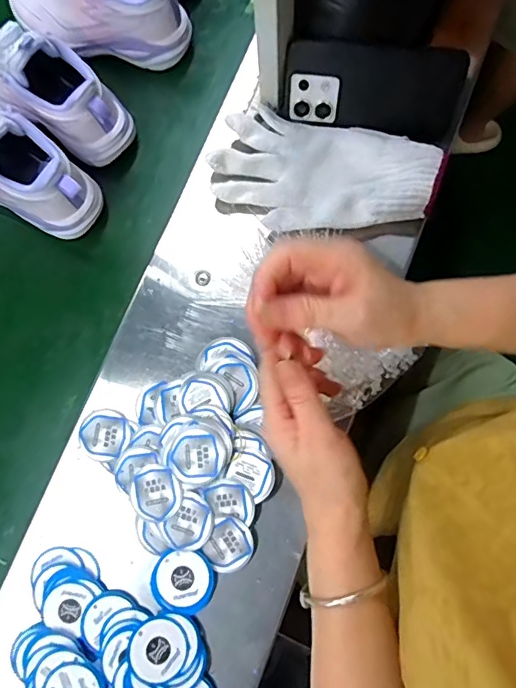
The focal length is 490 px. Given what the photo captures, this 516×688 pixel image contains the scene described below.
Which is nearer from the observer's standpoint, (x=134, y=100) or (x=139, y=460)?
(x=139, y=460)

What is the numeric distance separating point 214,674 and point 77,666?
0.11m

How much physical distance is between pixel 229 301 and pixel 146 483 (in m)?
0.18

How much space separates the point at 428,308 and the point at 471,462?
111 mm

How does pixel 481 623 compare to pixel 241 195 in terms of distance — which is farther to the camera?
pixel 241 195

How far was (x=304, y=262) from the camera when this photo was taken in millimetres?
289

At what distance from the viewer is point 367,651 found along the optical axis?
0.33 meters

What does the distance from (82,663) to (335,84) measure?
0.55 meters

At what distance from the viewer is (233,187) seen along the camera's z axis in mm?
475

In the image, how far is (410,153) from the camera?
45.1cm

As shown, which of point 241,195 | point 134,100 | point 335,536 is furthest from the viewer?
point 134,100

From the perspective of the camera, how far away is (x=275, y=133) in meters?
0.48

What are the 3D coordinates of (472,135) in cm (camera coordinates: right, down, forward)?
(55.7, -54.3, 127.5)

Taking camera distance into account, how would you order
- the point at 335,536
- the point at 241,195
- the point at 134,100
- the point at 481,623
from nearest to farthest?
the point at 481,623
the point at 335,536
the point at 241,195
the point at 134,100

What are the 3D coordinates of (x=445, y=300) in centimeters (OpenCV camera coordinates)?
(12.2, -2.9, 31.9)

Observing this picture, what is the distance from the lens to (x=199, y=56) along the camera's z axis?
555mm

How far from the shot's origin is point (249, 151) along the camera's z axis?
48.2cm

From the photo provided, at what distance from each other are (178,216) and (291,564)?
1.131ft

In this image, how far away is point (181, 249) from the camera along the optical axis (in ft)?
1.59

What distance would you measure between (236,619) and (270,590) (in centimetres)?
3.9

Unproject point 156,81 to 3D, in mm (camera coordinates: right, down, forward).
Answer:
(-114, -293, 548)

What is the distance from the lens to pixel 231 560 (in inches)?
16.41

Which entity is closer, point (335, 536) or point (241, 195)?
point (335, 536)
